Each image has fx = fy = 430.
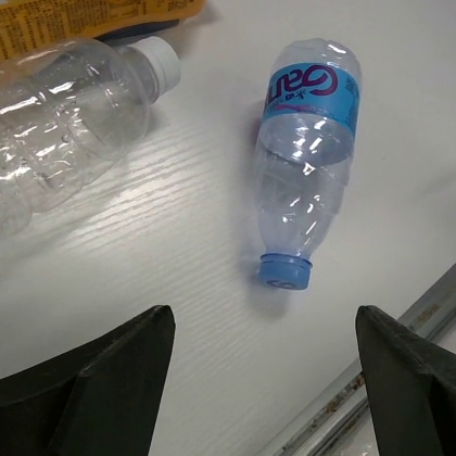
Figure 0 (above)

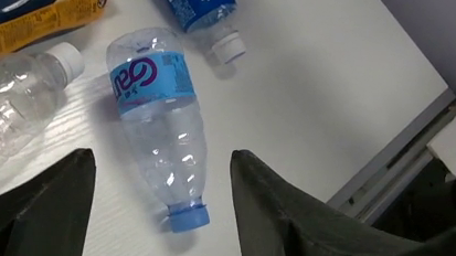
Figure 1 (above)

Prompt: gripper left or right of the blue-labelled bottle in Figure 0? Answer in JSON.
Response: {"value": "left"}

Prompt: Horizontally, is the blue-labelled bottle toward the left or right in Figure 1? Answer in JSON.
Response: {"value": "left"}

